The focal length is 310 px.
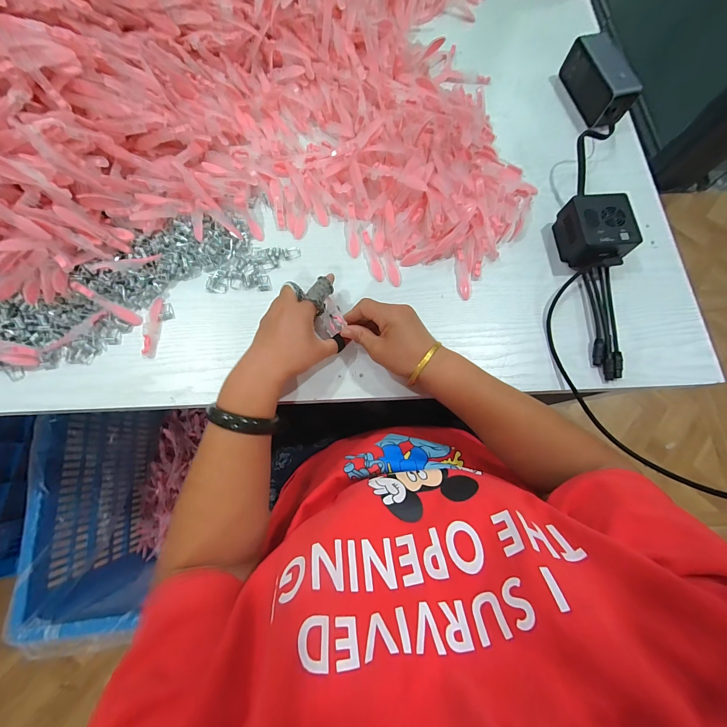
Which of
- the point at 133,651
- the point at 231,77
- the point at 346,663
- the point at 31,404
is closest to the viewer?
the point at 346,663

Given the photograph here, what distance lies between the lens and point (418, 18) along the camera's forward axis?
552mm

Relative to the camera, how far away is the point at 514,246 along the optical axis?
1.420 ft

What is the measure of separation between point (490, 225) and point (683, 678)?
0.43 metres

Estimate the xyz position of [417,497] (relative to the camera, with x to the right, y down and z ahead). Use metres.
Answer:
(0.048, 0.119, 0.276)

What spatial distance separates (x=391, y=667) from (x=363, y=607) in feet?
0.12

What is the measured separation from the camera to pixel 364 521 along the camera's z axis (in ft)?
0.86

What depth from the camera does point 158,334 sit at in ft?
1.29

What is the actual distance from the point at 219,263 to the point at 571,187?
1.662ft

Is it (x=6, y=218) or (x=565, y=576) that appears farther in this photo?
(x=6, y=218)

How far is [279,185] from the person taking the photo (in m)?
0.45

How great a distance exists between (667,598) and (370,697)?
168mm

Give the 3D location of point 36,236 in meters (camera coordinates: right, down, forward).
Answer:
(-0.369, -0.144, 0.351)

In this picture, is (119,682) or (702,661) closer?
(702,661)

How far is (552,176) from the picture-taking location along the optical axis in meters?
0.46

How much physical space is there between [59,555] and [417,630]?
869 mm

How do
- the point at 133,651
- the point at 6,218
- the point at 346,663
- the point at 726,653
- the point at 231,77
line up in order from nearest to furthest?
the point at 726,653
the point at 346,663
the point at 133,651
the point at 6,218
the point at 231,77

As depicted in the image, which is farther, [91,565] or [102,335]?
[91,565]

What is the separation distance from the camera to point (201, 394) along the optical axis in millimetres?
378

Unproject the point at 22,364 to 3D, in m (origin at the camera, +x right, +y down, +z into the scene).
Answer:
(-0.413, 0.002, 0.376)

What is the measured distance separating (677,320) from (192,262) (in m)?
0.64

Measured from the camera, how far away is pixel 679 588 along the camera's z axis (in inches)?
6.53

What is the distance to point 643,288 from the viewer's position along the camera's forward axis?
1.344 ft
